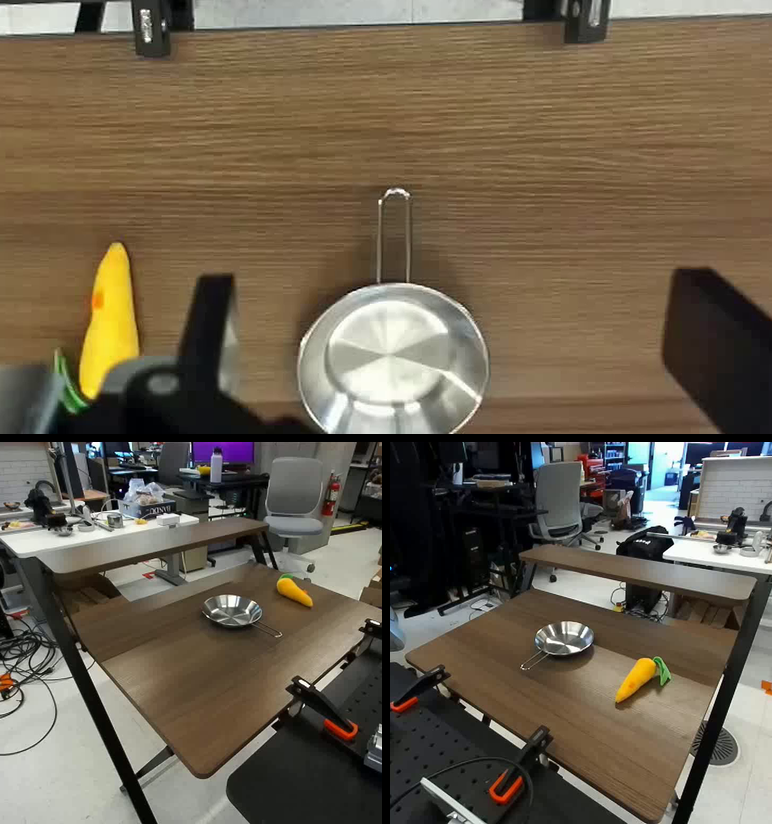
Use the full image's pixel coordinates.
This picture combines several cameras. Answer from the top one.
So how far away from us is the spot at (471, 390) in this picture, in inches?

23.3 in

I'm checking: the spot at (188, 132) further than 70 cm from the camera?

no

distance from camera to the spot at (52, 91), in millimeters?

504 mm

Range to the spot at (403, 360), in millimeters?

593 mm

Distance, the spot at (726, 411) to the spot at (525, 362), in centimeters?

47.6 cm

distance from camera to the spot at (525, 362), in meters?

0.609 m

